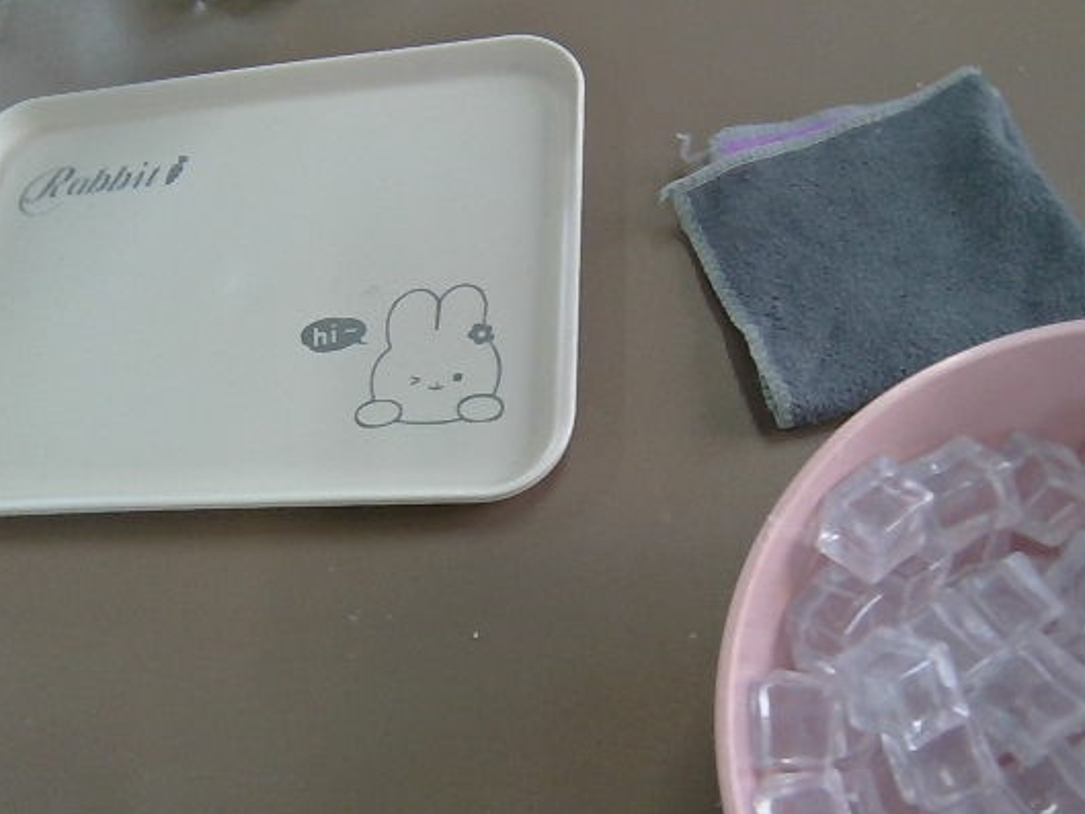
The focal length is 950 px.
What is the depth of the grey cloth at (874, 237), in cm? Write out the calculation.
Physical size ≈ 12.1 cm
Opposite edges: (719, 296), (1042, 174)
Size in pixels = √((1042 - 719)² + (296 - 174)²) = 345 px
Depth = focal length · physical size / size in pixels = 950 · 12.1 / 345 = 33.3 cm
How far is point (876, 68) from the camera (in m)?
0.392
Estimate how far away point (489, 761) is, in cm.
31.6
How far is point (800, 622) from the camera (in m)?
0.257
